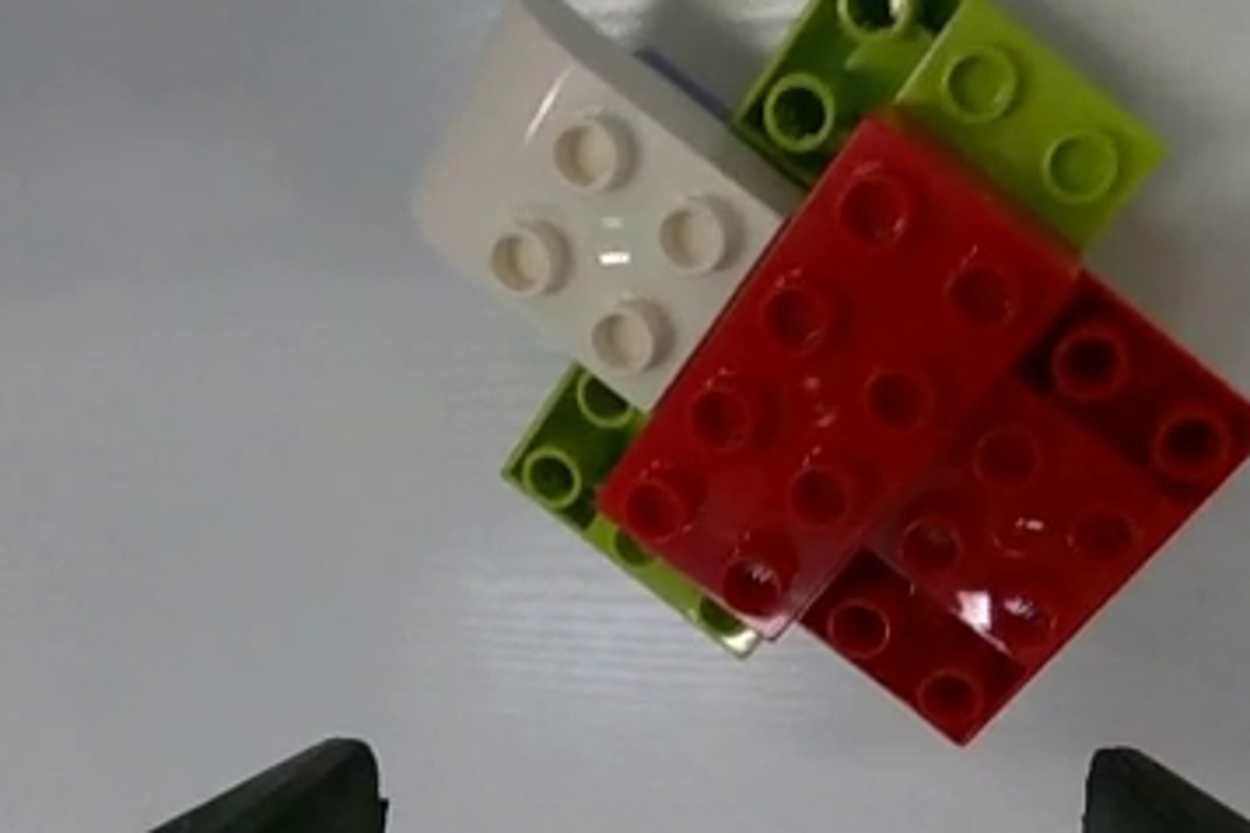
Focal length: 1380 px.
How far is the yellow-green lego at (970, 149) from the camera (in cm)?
17.6
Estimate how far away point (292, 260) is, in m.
0.234
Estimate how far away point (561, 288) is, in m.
0.174
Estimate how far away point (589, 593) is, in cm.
24.6
